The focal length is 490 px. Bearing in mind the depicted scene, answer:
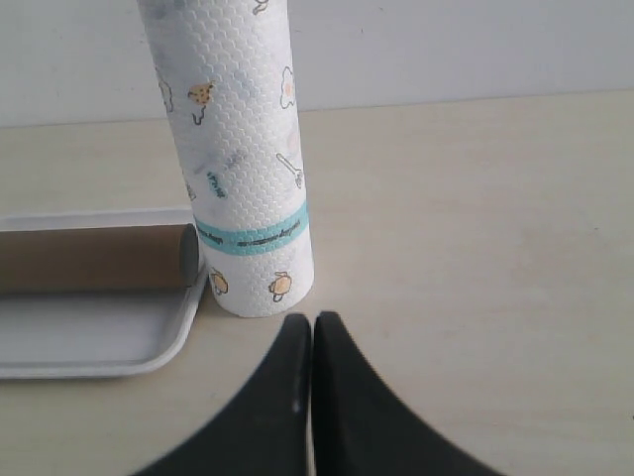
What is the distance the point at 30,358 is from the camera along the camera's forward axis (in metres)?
0.352

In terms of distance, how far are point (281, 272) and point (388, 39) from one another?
0.395 metres

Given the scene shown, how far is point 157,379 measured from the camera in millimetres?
328

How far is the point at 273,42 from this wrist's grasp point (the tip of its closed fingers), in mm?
199

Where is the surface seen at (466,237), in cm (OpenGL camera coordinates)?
(12.8, -1.6, -41.6)

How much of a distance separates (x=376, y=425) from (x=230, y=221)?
0.256 meters

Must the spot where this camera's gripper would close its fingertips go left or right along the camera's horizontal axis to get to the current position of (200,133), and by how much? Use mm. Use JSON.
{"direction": "left", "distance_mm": 66}

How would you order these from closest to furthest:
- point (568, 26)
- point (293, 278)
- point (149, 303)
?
point (293, 278) < point (149, 303) < point (568, 26)

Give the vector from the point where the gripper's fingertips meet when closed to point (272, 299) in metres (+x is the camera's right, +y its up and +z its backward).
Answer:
(-0.031, -0.027, -0.235)

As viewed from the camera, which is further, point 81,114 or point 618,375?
point 81,114

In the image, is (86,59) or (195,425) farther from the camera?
(86,59)

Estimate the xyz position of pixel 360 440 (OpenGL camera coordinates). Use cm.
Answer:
(0.6, -3.0, -6.7)

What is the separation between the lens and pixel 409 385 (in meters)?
0.303

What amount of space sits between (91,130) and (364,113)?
0.384m

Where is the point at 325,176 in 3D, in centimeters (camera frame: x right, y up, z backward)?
(1.1, 4.6, -52.8)

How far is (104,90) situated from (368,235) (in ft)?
1.523

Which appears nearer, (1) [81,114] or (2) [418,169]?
(2) [418,169]

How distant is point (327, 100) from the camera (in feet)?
2.197

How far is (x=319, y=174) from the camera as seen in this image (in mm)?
533

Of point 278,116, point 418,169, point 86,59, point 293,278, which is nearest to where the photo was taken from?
point 278,116

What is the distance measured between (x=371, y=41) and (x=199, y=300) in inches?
16.06

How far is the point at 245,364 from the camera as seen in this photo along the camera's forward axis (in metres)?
0.329

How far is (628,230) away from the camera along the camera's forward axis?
40.2 cm

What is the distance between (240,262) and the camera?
334 mm

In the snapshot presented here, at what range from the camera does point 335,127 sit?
0.631m

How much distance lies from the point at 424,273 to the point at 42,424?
11.08 inches

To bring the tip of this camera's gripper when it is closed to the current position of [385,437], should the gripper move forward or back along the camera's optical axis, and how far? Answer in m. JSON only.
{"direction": "back", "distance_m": 0.052}
